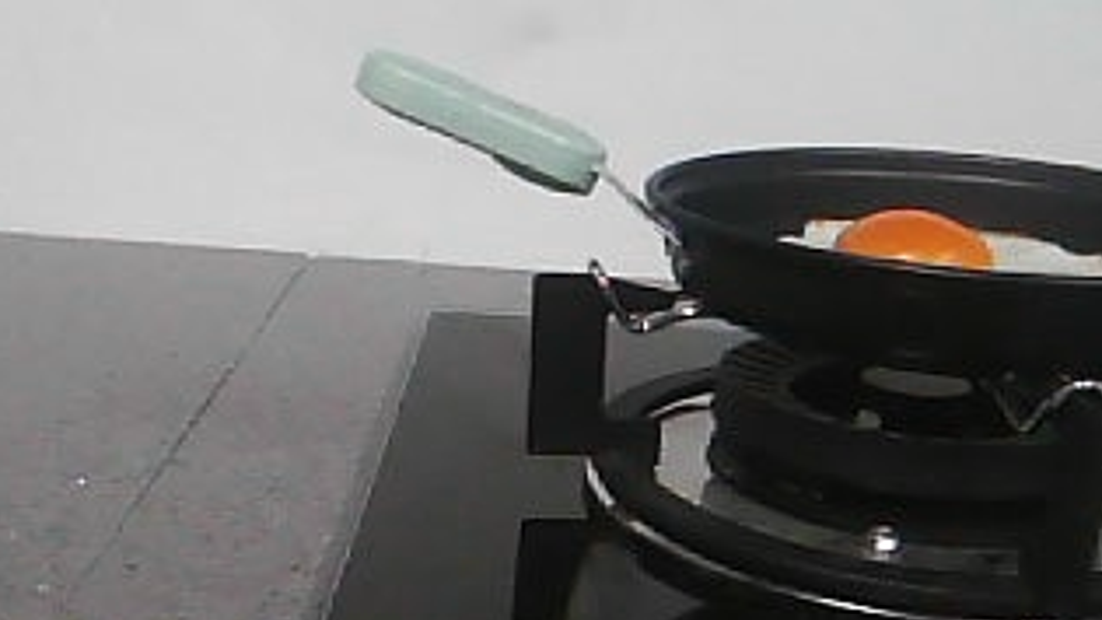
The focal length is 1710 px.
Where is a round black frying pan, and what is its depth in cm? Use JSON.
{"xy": [774, 197], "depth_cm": 50.4}
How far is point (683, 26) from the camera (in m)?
0.718
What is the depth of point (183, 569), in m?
0.415
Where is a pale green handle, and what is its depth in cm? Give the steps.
Position in the image: (435, 96)
Edge pixels: (363, 70), (600, 174)
Apparent size = sqrt((600 - 363)^2 + (174 - 70)^2) = 259 px
Real size ≈ 6.3 cm
Depth = focal length * real size / apparent size = 1710 * 6.3 / 259 = 41.6 cm
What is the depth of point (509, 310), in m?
0.677
